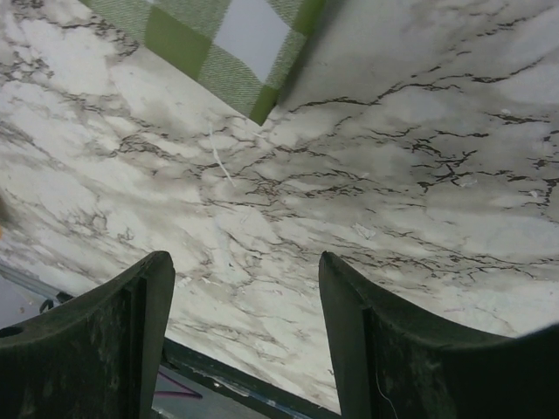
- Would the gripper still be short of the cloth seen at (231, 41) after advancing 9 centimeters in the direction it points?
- No
